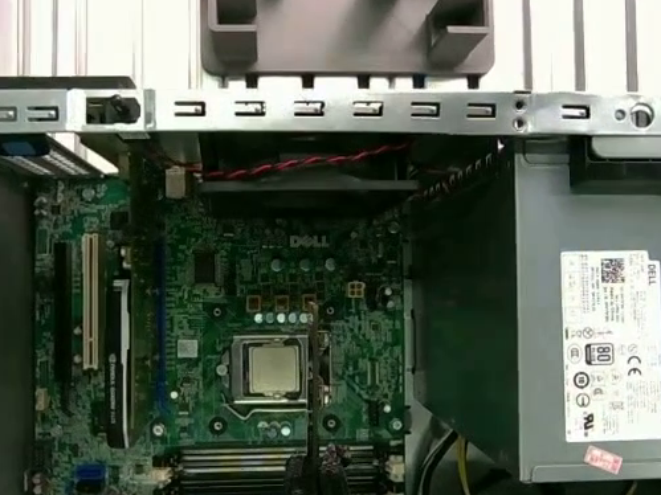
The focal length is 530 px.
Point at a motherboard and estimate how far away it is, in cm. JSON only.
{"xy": [179, 311], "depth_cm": 34.6}
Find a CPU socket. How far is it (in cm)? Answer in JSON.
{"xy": [266, 363], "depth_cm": 34.2}
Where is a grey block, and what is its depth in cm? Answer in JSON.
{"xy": [232, 3], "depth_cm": 33.1}
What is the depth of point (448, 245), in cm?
29.2
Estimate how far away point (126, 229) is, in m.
0.28
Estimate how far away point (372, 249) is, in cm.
35.3
